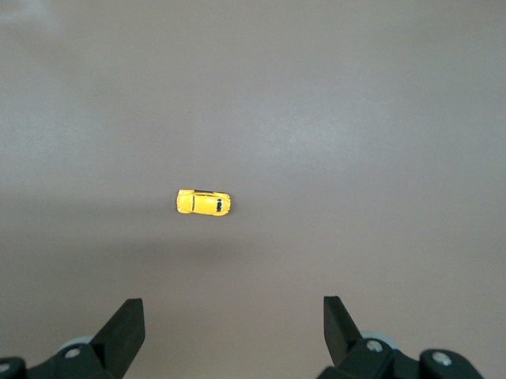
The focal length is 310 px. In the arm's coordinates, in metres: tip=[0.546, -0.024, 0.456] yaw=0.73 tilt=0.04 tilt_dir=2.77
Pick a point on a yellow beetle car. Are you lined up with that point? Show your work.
Yellow beetle car: at (192, 200)
Going straight down, the gripper lands at: (251, 202)
Offset right in the picture ≈ -0.114 m
Offset up in the picture ≈ 0.008 m
Picture right, in the arm's axes = (cos(yaw), sin(yaw)) = (cos(0.73), sin(0.73)) = (0.745, 0.667)
Picture up, in the arm's axes = (-sin(yaw), cos(yaw)) = (-0.667, 0.745)
Move = offset right * picture right + offset up * picture up = -0.114 * (0.745, 0.667) + 0.008 * (-0.667, 0.745) = (-0.090, -0.070) m
Target = tip + move = (0.546, -0.024) + (-0.090, -0.070) = (0.456, -0.094) m
Distance to move = sqrt((-0.090)^2 + (-0.070)^2) = 0.114 m
Lined up (within 0.02 m)? 0.114 >= 0.02, so no
